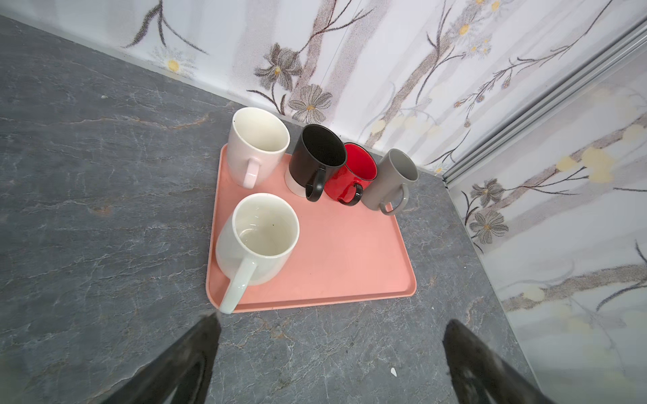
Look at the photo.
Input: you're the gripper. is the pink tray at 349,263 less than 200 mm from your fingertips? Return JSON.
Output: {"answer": false}
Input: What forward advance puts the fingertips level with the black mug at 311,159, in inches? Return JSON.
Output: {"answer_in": 11.0}
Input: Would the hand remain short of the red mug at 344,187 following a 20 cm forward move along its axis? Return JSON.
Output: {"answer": true}
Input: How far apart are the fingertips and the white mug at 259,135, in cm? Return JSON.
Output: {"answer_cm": 31.7}
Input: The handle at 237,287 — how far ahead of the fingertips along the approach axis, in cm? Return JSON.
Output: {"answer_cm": 11.0}
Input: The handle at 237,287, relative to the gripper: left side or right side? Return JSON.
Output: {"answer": "left"}
